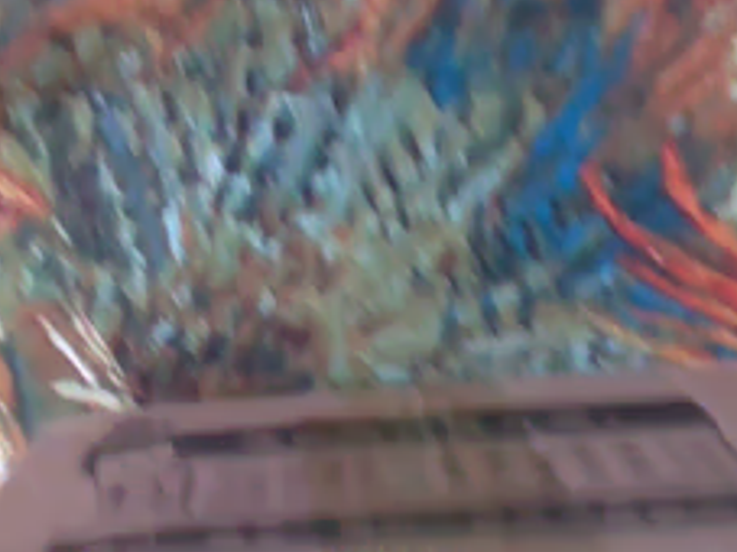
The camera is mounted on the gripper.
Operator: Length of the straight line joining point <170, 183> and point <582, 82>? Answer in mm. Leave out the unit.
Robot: 118
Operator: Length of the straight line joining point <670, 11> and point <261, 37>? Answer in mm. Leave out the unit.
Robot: 112
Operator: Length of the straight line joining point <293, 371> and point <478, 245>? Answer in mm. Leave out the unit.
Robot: 63
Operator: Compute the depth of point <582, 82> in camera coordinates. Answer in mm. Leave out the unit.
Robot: 394
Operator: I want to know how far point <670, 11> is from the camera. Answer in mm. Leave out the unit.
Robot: 392
